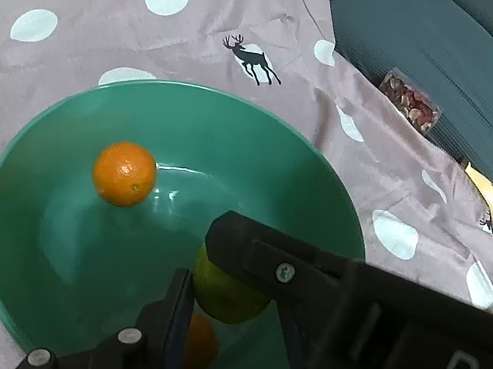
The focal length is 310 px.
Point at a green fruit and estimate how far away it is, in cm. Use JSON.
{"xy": [222, 297], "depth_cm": 10.4}
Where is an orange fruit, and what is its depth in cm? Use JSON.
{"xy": [125, 170], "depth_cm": 19.6}
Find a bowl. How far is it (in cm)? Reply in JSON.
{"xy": [71, 266], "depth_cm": 17.5}
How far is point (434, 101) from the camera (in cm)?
46.8
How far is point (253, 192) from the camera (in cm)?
24.6
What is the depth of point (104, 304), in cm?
17.0
